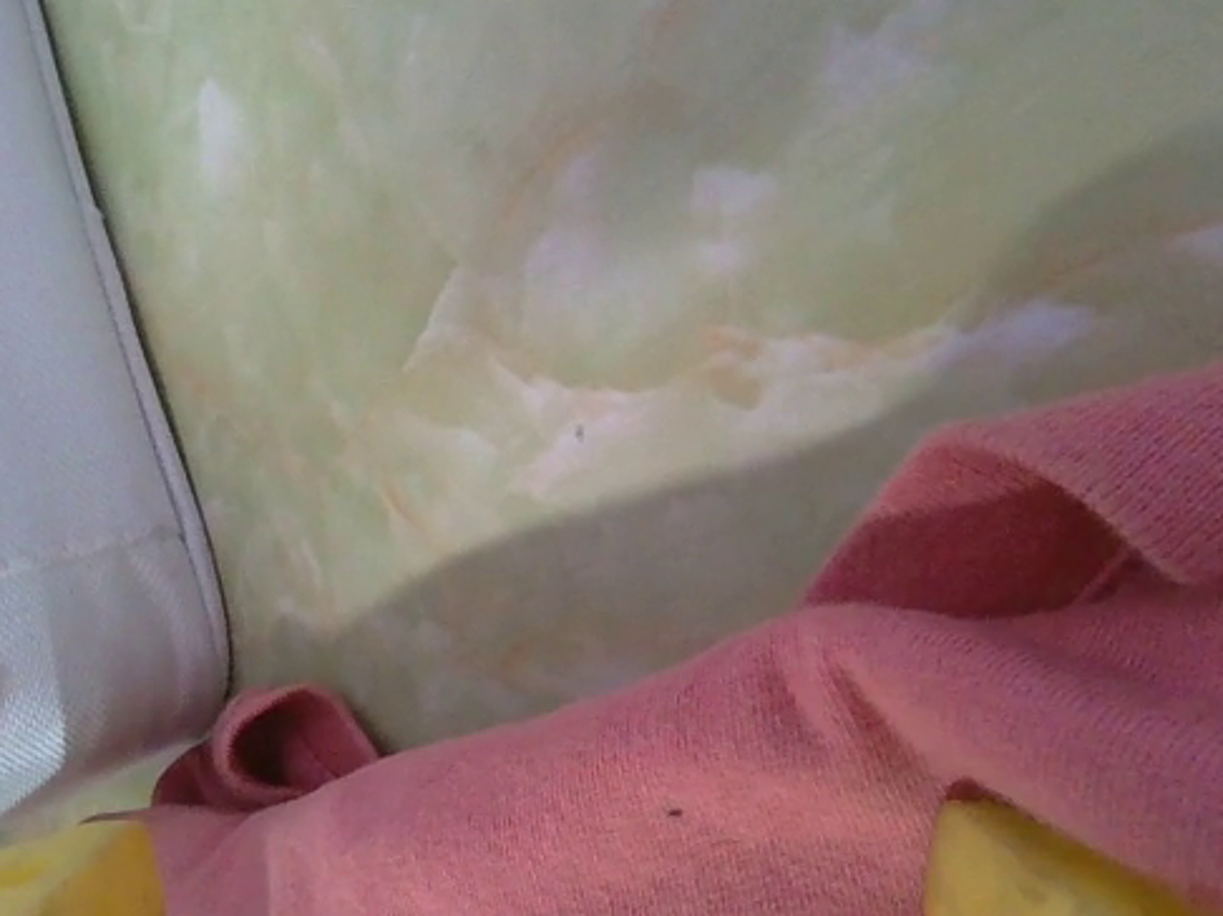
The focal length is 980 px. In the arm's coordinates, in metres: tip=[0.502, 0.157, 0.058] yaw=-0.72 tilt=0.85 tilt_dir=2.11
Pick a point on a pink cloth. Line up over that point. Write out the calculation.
Pink cloth: at (655, 876)
Where the gripper would land: (681, 781)
Offset right in the image ~ -0.003 m
Offset up in the image ~ -0.013 m
Image right, in the arm's axes = (cos(yaw), sin(yaw)) = (cos(-0.72), sin(-0.72)) = (0.752, -0.659)
Image up, in the arm's axes = (-sin(yaw), cos(yaw)) = (0.659, 0.752)
Move = offset right * image right + offset up * image up = -0.003 * (0.752, -0.659) + (-0.013) * (0.659, 0.752) = (-0.011, -0.008) m
Goal = tip + move = (0.502, 0.157) + (-0.011, -0.008) = (0.491, 0.149) m
Length of the move = sqrt((-0.011)**2 + (-0.008)**2) = 0.014 m
Lined up before the move (within 0.02 m)? 0.014 < 0.02, so yes
